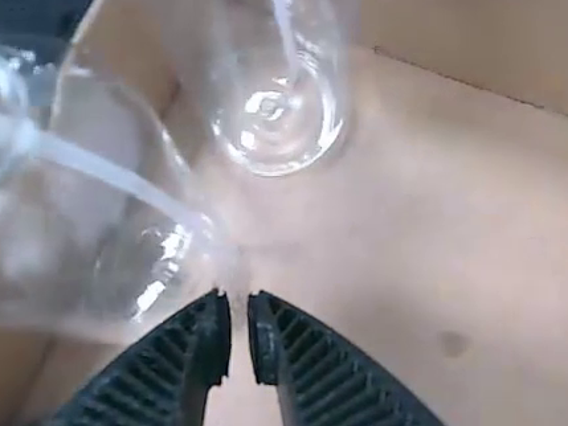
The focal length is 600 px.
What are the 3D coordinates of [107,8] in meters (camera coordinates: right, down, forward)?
(-0.041, -0.048, 0.144)

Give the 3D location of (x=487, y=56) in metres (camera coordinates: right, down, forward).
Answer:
(0.054, -0.041, 0.163)

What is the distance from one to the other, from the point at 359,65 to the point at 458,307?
0.248 feet

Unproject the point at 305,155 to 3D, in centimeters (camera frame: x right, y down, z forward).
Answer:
(0.6, -1.7, 17.5)

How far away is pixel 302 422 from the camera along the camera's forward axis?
9.4 cm

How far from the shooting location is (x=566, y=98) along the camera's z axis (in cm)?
16.5

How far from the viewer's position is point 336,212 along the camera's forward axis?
171 millimetres

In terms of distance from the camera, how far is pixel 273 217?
0.171 meters

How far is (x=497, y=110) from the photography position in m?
0.174

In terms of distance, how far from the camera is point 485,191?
0.169 meters

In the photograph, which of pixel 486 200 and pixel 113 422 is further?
pixel 486 200

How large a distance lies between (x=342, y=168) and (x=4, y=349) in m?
0.101

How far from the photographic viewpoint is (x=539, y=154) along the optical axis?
6.71 inches

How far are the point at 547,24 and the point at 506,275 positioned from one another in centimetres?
6.4

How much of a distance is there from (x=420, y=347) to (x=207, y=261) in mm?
62

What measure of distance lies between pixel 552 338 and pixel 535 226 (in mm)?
30

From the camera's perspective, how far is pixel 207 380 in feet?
0.373

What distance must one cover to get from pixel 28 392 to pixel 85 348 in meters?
0.019

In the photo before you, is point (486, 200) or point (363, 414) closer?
point (363, 414)

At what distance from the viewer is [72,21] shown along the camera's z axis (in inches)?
7.30
